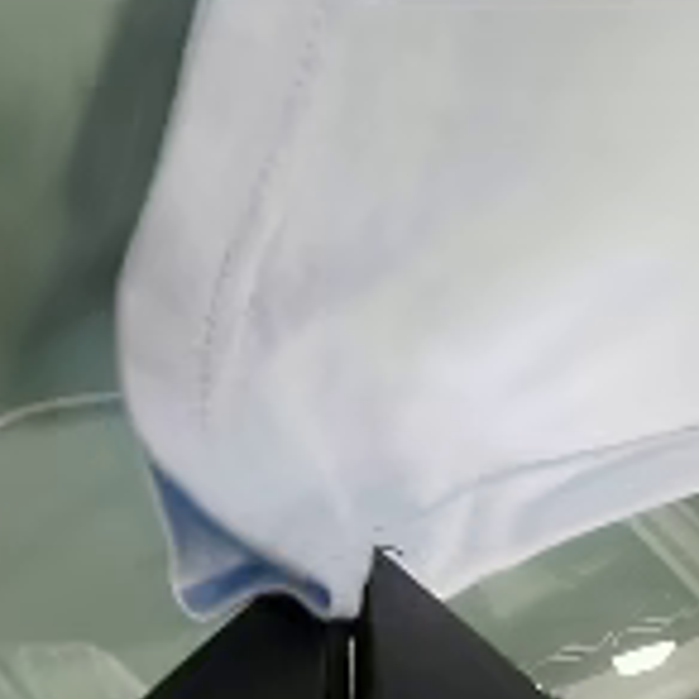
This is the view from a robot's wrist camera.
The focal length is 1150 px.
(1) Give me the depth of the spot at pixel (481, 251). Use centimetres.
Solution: roughly 17 cm
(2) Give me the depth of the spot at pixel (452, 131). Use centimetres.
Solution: roughly 16 cm
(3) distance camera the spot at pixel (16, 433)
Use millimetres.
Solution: roughly 153 mm
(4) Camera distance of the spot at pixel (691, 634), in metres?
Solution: roughly 0.36 m
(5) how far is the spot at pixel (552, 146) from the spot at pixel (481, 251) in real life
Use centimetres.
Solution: roughly 2 cm
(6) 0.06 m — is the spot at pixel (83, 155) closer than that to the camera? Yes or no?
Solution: no
